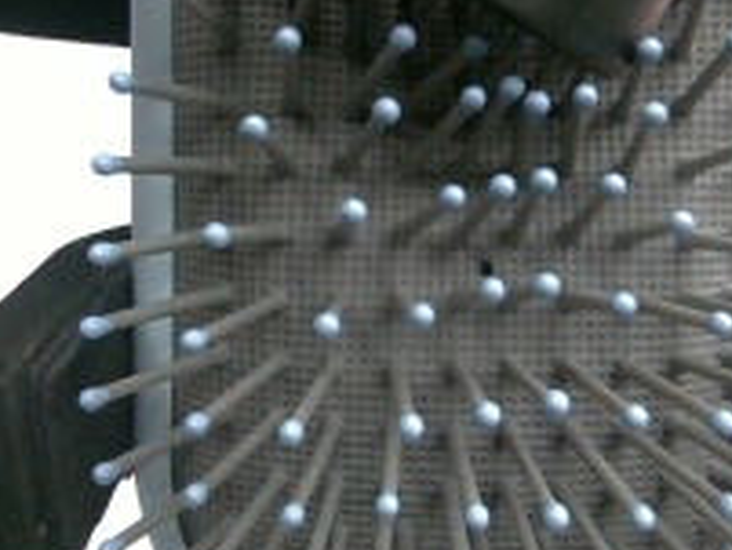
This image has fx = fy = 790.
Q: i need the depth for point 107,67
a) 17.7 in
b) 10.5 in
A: a
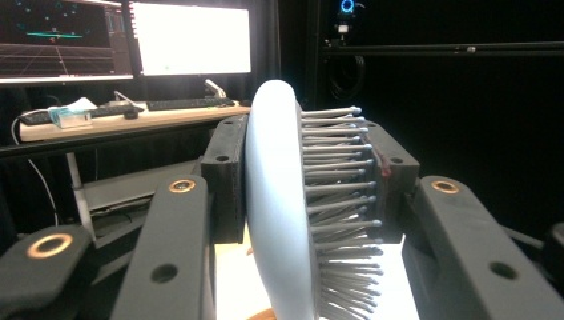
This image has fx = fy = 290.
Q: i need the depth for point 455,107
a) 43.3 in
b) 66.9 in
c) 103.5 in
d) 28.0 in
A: a
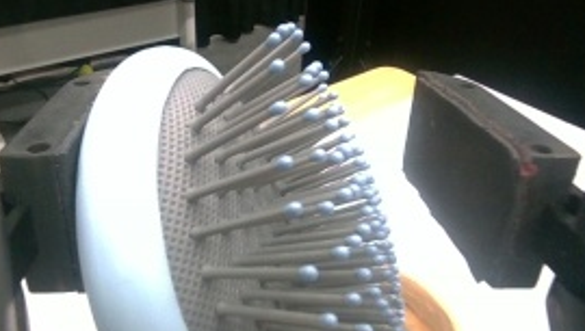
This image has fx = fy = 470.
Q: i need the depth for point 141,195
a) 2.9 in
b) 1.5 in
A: a
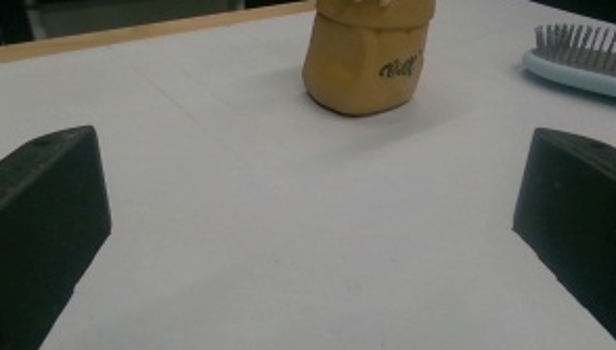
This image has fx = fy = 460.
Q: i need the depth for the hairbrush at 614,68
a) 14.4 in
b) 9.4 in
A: a
